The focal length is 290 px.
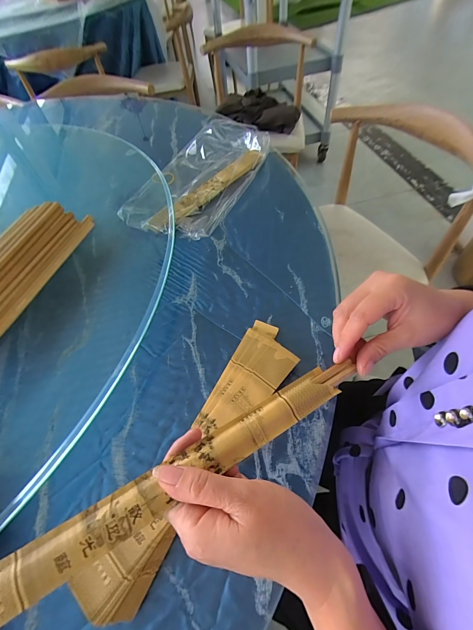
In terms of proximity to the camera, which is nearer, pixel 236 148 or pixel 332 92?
pixel 236 148

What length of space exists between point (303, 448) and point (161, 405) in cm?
15.2

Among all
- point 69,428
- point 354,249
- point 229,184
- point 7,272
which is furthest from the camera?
point 354,249

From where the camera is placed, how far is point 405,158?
1802 millimetres

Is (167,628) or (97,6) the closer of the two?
(167,628)

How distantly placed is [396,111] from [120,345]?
2.873ft

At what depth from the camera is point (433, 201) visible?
60.87 inches

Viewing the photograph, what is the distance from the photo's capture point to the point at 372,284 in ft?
0.837

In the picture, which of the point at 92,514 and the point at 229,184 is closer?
the point at 92,514

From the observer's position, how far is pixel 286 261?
1.360 feet

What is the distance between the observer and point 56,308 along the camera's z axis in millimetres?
361

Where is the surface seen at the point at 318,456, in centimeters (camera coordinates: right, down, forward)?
(7.7, 13.3, 27.5)

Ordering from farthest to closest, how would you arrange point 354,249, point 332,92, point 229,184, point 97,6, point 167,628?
point 97,6 → point 332,92 → point 354,249 → point 229,184 → point 167,628

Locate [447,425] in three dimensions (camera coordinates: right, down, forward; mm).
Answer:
(152, 80, 210)

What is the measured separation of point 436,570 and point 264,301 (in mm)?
279

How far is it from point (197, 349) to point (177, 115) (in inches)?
25.39

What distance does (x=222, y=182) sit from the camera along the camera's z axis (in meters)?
0.514

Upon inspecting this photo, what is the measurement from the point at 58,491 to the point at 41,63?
1992 mm

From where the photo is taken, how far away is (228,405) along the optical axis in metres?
0.289

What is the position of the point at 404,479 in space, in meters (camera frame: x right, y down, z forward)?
(0.140, 0.138, 0.244)

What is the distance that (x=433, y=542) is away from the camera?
189 millimetres

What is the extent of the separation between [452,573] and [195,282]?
35.7 centimetres

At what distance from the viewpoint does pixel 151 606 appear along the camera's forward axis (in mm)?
225
